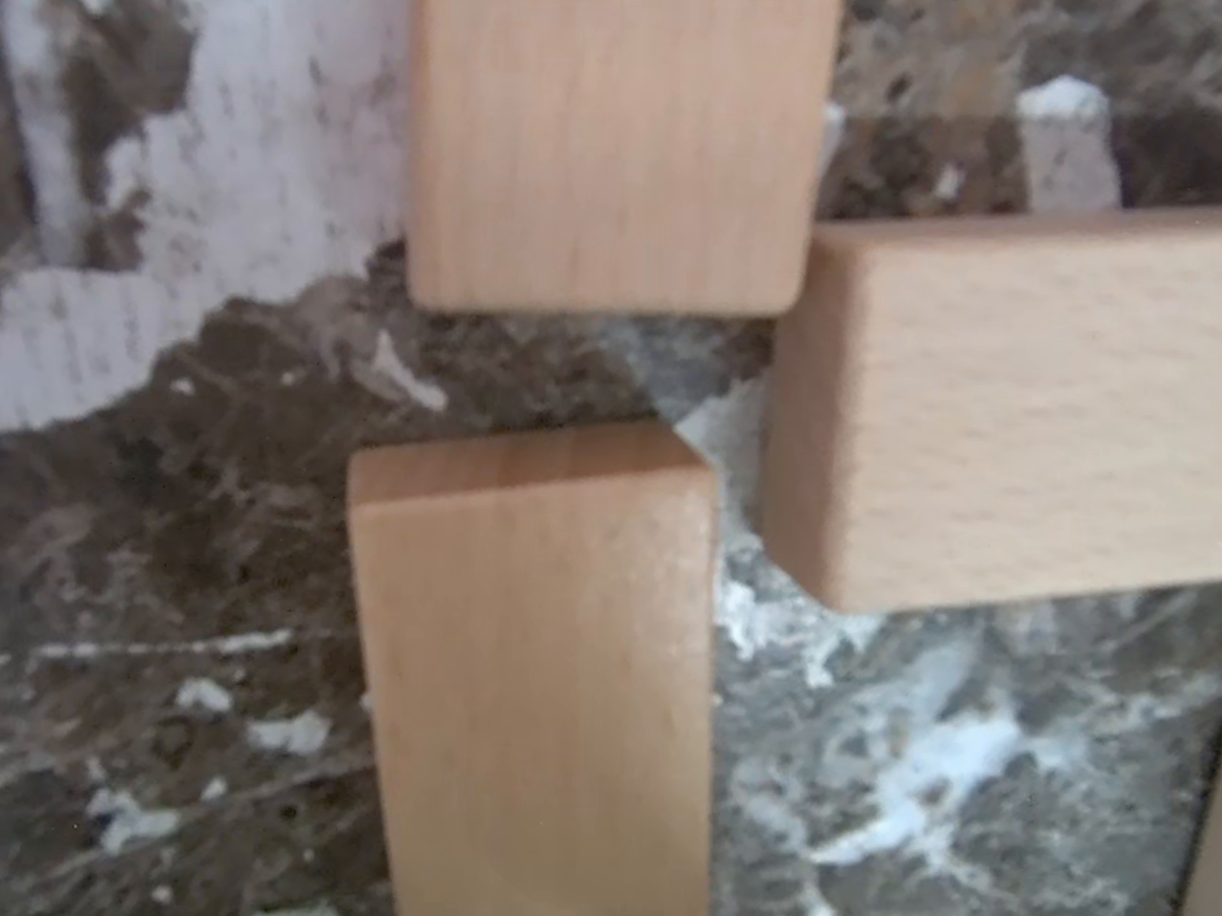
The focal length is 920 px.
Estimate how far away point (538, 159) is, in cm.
6.2
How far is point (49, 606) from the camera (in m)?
0.08
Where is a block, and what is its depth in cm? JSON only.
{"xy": [527, 546], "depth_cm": 7.1}
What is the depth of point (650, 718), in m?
0.08
